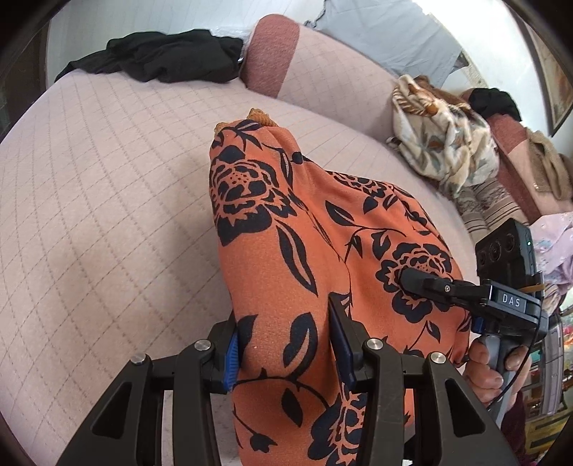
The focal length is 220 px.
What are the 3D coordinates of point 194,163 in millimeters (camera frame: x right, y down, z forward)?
(-109, -98, 235)

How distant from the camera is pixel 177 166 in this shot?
222 mm

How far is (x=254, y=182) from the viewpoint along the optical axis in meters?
0.122

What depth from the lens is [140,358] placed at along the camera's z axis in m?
0.065

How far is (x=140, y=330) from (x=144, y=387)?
10.7 cm

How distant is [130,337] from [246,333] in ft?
0.385

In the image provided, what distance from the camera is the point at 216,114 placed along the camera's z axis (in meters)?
0.300

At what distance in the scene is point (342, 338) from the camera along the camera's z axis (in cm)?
8.6

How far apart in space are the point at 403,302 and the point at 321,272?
8.7cm

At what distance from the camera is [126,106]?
0.745 feet

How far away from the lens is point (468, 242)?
1.814ft

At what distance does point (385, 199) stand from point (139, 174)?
262 mm

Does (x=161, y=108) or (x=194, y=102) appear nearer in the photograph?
(x=161, y=108)

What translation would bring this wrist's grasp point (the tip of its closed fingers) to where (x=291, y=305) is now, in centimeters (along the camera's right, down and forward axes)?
(0.3, -0.9, -3.9)

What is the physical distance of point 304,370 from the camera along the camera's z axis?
0.083 metres

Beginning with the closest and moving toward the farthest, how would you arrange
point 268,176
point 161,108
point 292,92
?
point 268,176 → point 161,108 → point 292,92

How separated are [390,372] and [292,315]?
0.153 ft

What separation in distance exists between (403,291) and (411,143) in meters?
0.552

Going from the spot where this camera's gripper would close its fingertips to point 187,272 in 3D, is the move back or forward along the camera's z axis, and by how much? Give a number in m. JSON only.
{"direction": "forward", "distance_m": 0.045}

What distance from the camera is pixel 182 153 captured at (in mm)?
234

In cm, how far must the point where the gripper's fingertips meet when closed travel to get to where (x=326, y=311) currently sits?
3.4

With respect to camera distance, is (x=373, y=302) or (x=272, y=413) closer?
(x=272, y=413)

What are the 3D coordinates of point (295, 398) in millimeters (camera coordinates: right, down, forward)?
(4, 66, 79)

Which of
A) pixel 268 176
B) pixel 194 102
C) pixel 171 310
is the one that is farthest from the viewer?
pixel 194 102

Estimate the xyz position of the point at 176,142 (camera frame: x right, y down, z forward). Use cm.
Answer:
(-14.3, -13.4, 23.7)

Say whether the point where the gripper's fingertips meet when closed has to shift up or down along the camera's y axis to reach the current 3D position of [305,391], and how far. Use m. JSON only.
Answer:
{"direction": "down", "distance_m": 0.029}
